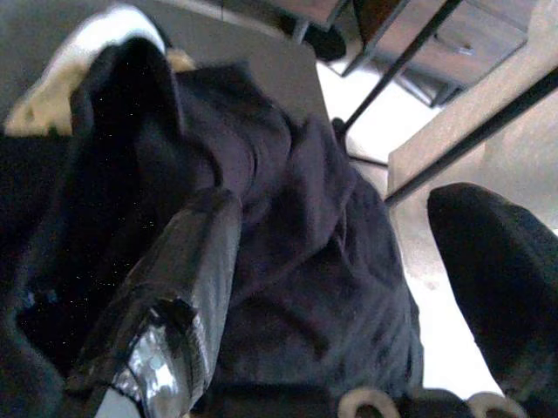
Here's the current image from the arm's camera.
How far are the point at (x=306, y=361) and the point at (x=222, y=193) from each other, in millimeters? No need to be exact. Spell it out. one hundred forty millimetres
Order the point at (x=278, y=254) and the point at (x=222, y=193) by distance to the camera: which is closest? the point at (x=222, y=193)
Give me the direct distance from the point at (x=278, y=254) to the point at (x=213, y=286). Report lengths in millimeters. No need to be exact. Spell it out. one hundred six millimetres
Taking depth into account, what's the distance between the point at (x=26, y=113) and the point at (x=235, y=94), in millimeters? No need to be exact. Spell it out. one hundred eleven millimetres
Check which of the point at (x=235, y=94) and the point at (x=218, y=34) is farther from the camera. the point at (x=218, y=34)
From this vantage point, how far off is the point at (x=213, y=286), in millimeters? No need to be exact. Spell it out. sixty-nine millimetres
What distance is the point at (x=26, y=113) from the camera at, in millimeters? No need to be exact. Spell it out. one hundred eighty-two millimetres
